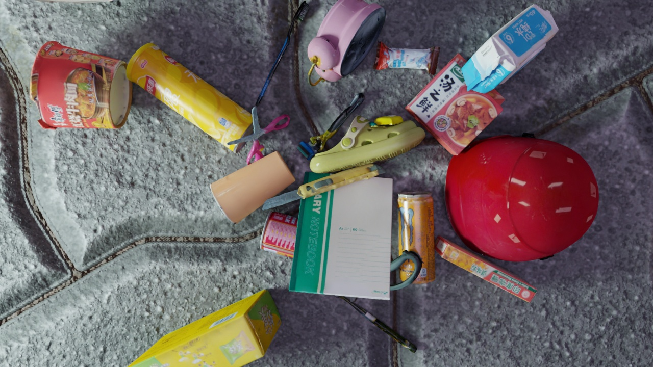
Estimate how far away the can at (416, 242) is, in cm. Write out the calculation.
Edge pixels: (415, 192), (417, 283)
True span parallel to the image plane ≈ 15.0 cm
Apparent span = sqrt((417 - 415)^2 + (283 - 192)^2) = 91 px
Focal length ≈ 470 px
Distance from the camera = focal length * true span / apparent span = 470 * 15.0 / 91 = 77.5 cm
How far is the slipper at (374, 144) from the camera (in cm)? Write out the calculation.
Edge pixels: (309, 161), (425, 134)
True span parallel to the image plane ≈ 18.9 cm
Apparent span = sqrt((425 - 309)^2 + (161 - 134)^2) = 119 px
Distance from the camera = focal length * true span / apparent span = 470 * 18.9 / 119 = 74.6 cm
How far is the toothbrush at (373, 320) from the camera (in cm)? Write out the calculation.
Edge pixels: (339, 296), (416, 351)
True span parallel to the image plane ≈ 16.1 cm
Apparent span = sqrt((416 - 339)^2 + (351 - 296)^2) = 95 px
Distance from the camera = focal length * true span / apparent span = 470 * 16.1 / 95 = 79.7 cm
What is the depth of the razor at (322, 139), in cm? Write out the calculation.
Edge pixels: (299, 151), (364, 96)
True span parallel to the image plane ≈ 14.2 cm
Apparent span = sqrt((364 - 299)^2 + (151 - 96)^2) = 85 px
Distance from the camera = focal length * true span / apparent span = 470 * 14.2 / 85 = 78.5 cm
